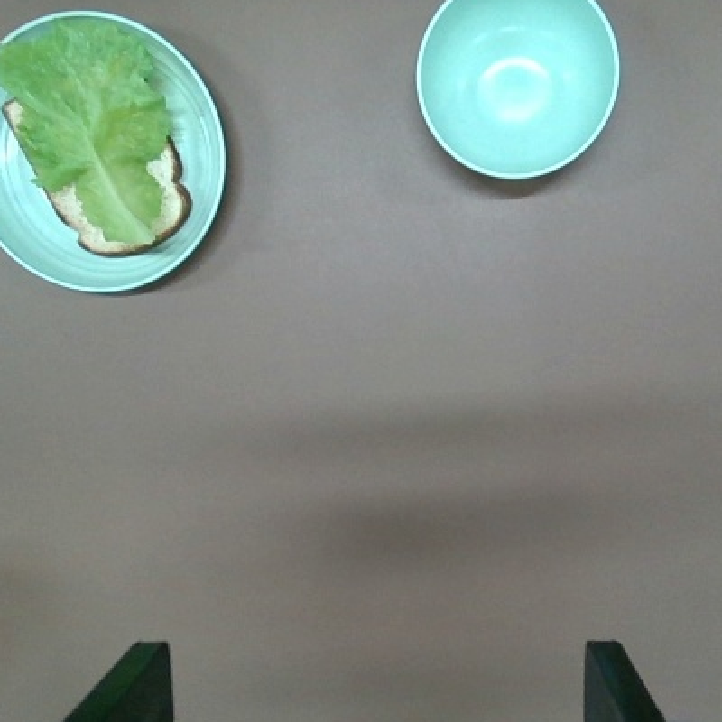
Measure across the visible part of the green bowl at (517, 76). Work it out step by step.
Physical span ~ 13.4 cm
Opposite edges: (417, 73), (618, 73)
Span in pixels = 618 - 417 = 201 px
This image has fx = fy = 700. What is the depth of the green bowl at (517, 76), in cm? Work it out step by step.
Distance from the camera = focal length * physical span / span in pixels = 700 * 13.4 / 201 = 46.7 cm
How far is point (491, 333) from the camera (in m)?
0.546
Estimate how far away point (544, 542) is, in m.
0.573
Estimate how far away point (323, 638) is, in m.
0.594
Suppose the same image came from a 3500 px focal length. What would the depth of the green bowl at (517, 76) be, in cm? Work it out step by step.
Distance from the camera = focal length * physical span / span in pixels = 3500 * 13.4 / 201 = 233.3 cm
